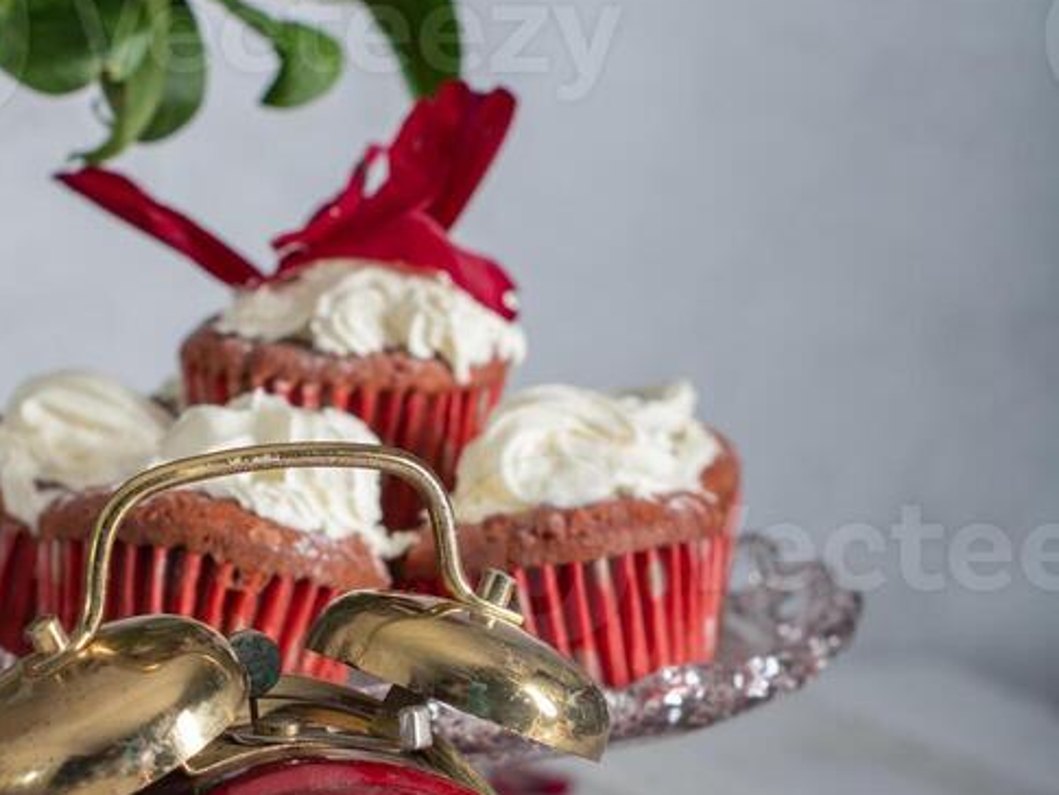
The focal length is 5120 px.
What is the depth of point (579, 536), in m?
1.027
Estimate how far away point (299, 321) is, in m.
1.044
